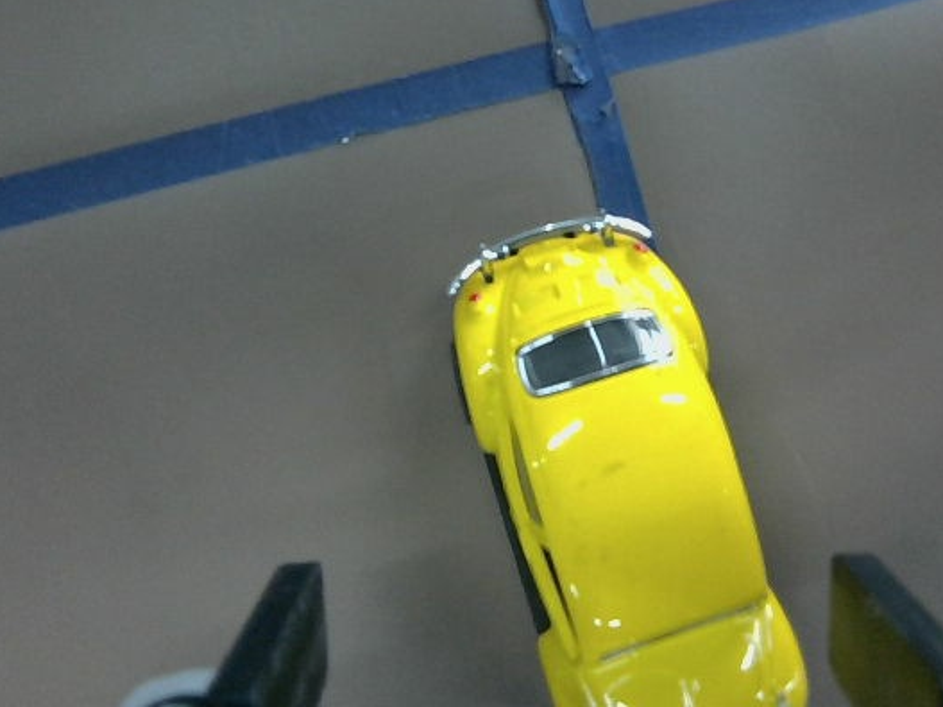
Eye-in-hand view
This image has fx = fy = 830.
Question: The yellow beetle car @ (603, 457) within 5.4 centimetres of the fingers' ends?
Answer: yep

